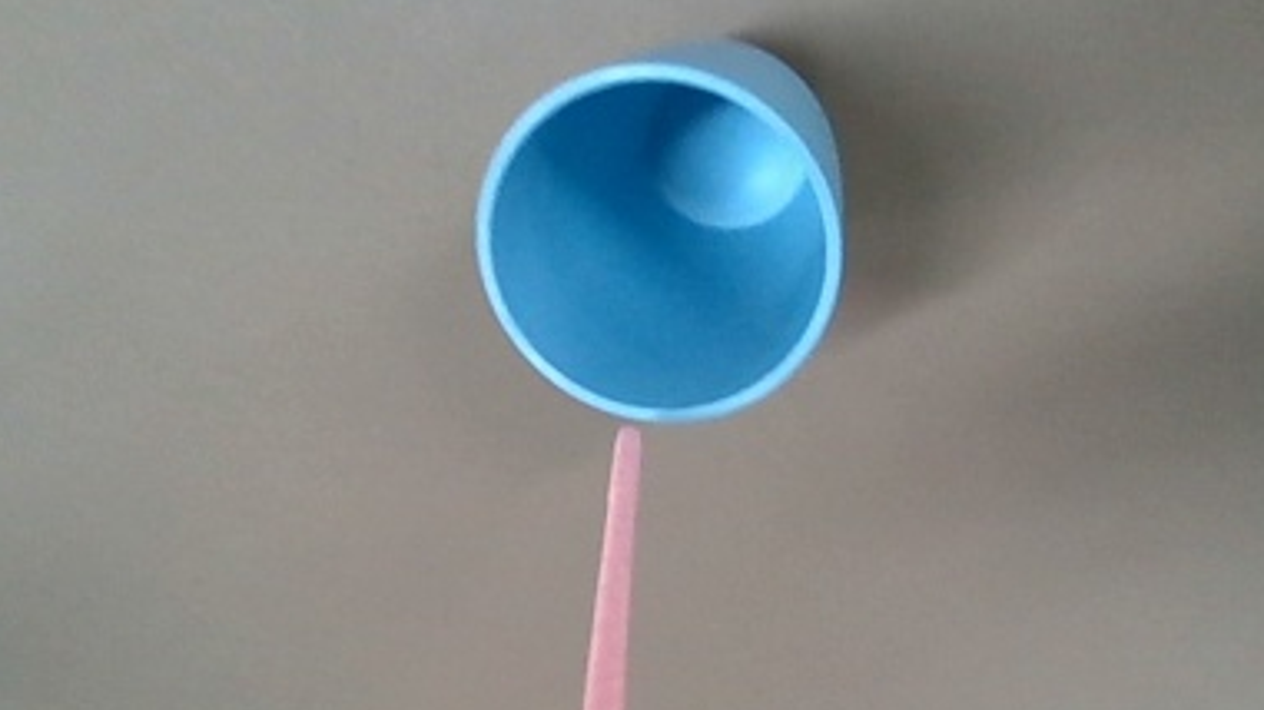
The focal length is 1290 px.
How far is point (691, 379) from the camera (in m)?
0.301
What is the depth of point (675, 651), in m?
0.451
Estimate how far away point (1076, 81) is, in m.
0.338
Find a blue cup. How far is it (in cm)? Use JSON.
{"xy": [665, 200], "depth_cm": 36.8}
